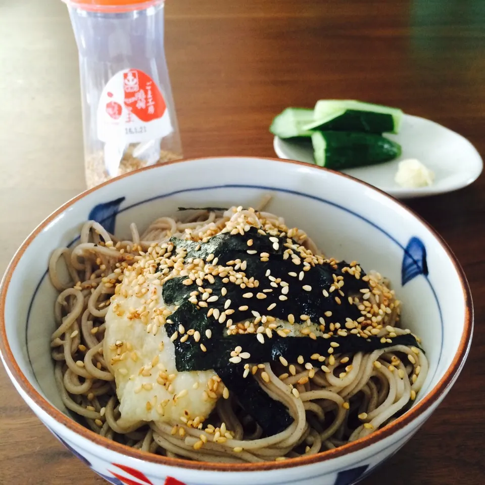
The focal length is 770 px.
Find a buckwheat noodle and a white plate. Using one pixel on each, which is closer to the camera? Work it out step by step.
Buckwheat noodle: pixel (243, 440), depth: about 28.1 cm
White plate: pixel (414, 145), depth: about 45.5 cm
Comparison: 28.1 < 45.5
Answer: buckwheat noodle
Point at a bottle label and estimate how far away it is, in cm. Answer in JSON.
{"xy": [132, 109], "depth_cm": 36.9}
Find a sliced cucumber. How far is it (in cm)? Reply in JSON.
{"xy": [354, 116], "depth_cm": 45.2}
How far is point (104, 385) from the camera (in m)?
0.302
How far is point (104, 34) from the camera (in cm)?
37.6
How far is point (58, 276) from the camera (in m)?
0.313
